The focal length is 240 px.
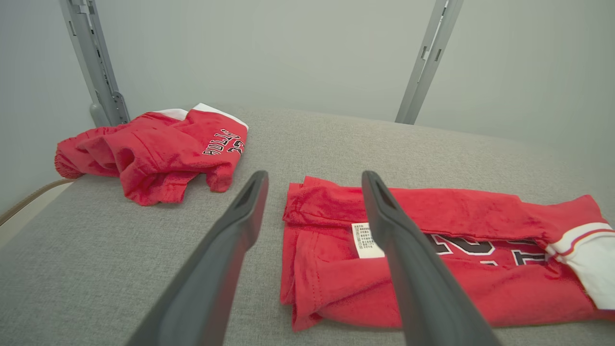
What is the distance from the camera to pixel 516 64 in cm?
71.6

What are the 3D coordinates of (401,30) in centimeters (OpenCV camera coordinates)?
(27.7, -39.3, 67.7)

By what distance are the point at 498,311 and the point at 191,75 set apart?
2.916 feet

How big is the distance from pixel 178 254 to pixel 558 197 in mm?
515

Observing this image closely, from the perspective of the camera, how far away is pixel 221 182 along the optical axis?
263 mm

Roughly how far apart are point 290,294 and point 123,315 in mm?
131

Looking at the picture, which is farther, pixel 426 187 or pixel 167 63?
pixel 167 63

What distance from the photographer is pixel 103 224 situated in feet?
0.74

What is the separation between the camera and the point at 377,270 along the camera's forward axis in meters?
0.19

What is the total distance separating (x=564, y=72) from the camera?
0.72m

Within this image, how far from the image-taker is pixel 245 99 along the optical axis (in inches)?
31.56

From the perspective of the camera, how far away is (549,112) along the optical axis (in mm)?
801

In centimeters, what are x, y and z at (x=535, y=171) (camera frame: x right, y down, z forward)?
(40.5, 1.2, 40.0)

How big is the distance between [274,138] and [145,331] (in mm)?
340

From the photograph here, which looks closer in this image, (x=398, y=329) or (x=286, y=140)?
(x=398, y=329)

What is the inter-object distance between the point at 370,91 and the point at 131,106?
0.84 m

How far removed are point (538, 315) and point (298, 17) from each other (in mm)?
763

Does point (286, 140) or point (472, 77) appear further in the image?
point (472, 77)

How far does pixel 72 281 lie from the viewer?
0.18 meters

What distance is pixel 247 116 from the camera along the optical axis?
1.491 ft

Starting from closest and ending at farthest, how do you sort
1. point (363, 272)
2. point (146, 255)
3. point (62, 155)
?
point (363, 272) → point (146, 255) → point (62, 155)

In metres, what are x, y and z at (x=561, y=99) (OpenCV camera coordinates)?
(0.886, -0.227, 0.772)

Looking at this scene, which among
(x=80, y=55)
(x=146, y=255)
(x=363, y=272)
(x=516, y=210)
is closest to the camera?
(x=363, y=272)
